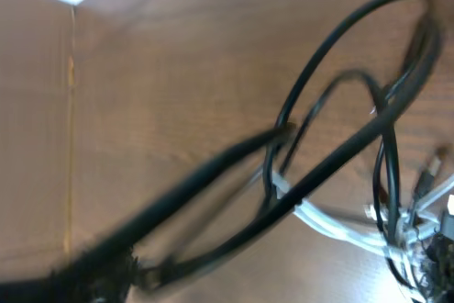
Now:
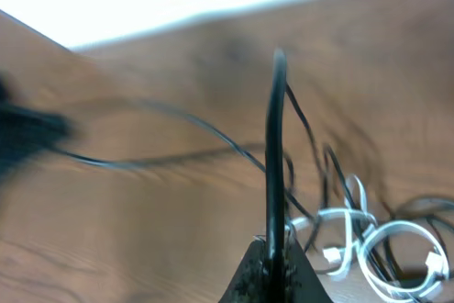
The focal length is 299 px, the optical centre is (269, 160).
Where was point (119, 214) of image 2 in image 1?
[152, 195]
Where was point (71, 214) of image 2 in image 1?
[110, 193]
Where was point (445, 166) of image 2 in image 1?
out of view
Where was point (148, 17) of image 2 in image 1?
out of view
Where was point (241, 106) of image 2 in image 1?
[266, 30]
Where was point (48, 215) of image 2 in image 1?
[93, 193]
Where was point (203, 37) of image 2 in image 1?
out of view
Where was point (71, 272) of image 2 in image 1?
hidden
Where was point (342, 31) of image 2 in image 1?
out of view
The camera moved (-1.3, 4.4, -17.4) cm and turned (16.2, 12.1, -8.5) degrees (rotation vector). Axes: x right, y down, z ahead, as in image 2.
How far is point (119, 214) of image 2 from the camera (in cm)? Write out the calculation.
Match in image 1: (152, 195)
Lens distortion: small
Corrected for the turn = (152, 195) rotated by (-16.2, -12.1, 8.5) degrees = (47, 269)
Shift in x = 47 - 119 = -72 px
Pixels from centre = 47 - 269 = -222 px
Depth = (focal length * move right - pixels from centre * move ahead) / shift = (299 * (-1.3) - (-222) * (-17.4)) / (-72) = (-388.7 - 3862.8) / (-72) = -4251.5 / (-72) = 59.0 cm
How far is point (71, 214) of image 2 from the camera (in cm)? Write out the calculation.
Match in image 1: (110, 193)
Lens distortion: small
Corrected for the turn = (110, 193) rotated by (-16.2, -12.1, 8.5) degrees = (-10, 261)
Shift in x = -10 - 71 = -81 px
Pixels from centre = -10 - 269 = -279 px
Depth = (focal length * move right - pixels from centre * move ahead) / shift = (299 * (-1.3) - (-279) * (-17.4)) / (-81) = (-388.7 - 4854.6) / (-81) = -5243.3 / (-81) = 64.7 cm
